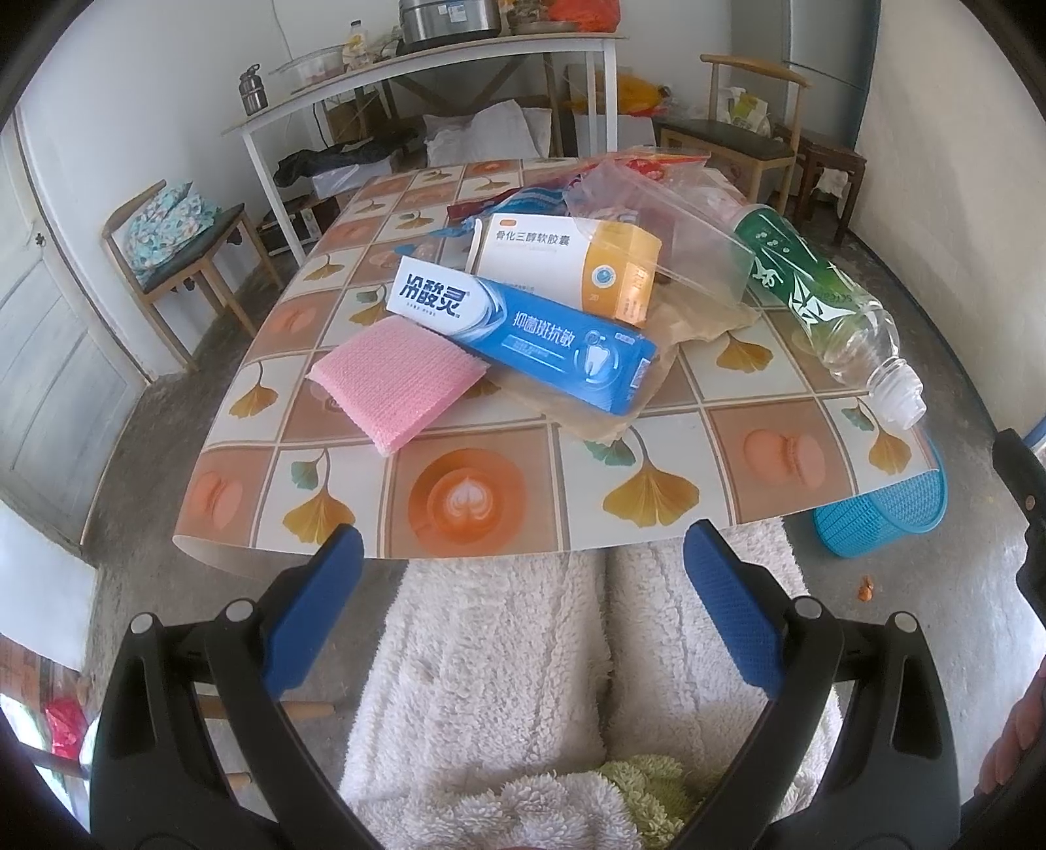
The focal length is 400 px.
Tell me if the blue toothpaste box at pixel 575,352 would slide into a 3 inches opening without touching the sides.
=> Yes
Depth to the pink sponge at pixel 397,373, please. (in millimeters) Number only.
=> 247
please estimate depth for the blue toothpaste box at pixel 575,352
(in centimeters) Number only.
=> 22
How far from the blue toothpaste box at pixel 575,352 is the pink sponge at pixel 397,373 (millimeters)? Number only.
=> 113
